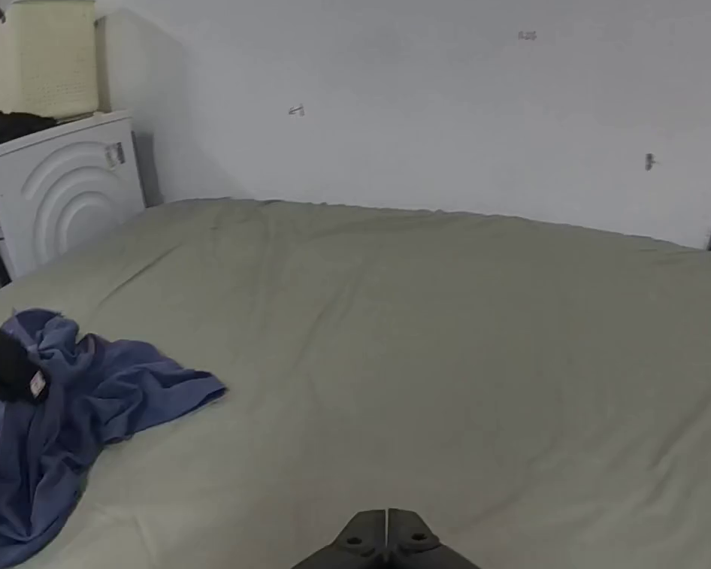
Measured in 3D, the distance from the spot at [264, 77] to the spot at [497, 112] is 69.2 centimetres.
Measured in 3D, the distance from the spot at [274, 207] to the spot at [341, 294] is 61.3 centimetres.
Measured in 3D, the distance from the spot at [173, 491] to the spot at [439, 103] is 104.8 centimetres.
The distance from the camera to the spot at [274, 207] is 116.9 centimetres.
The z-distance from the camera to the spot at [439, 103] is 105.1 centimetres.
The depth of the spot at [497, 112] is 100.2 centimetres.
